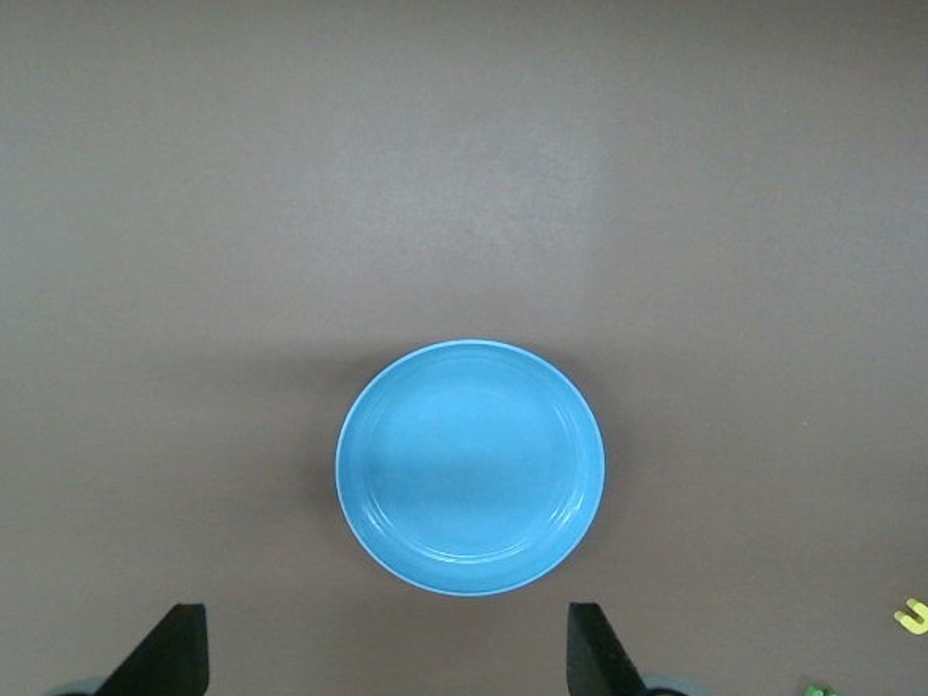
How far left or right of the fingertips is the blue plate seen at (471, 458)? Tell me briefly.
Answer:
4.3 centimeters to the right.
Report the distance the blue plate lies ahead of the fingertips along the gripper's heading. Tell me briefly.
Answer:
Approx. 30.4 centimeters.
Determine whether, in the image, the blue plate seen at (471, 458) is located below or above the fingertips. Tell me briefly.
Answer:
The blue plate seen at (471, 458) appears above the fingertips in the image.
